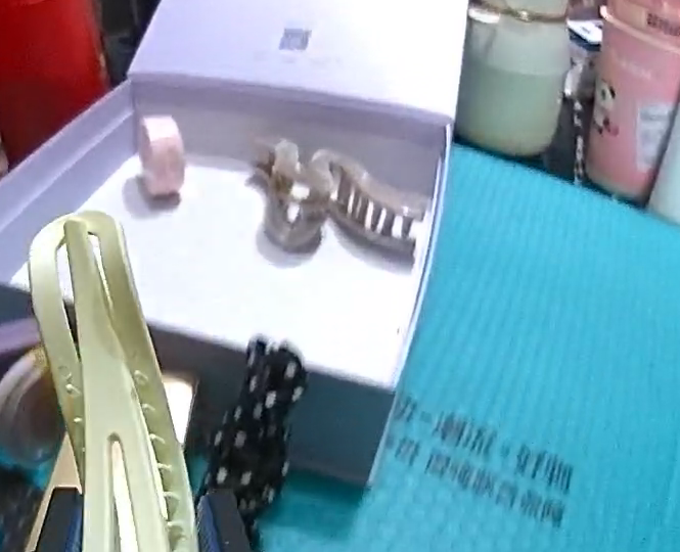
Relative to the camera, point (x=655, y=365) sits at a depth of 32.1 cm.
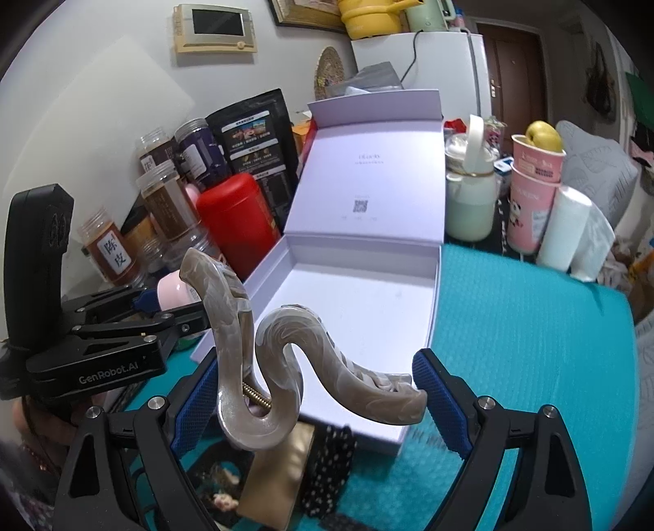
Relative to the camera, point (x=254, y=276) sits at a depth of 32.0 cm.
